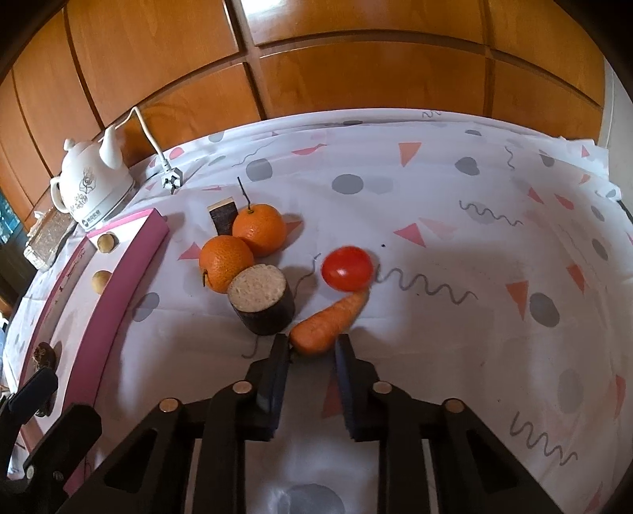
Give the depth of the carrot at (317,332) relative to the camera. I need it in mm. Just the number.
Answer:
120
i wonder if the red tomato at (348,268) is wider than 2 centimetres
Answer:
yes
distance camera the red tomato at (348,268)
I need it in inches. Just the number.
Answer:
5.4
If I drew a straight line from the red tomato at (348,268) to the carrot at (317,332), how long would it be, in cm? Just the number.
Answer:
4.1
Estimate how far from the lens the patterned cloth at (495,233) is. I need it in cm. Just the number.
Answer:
15.8
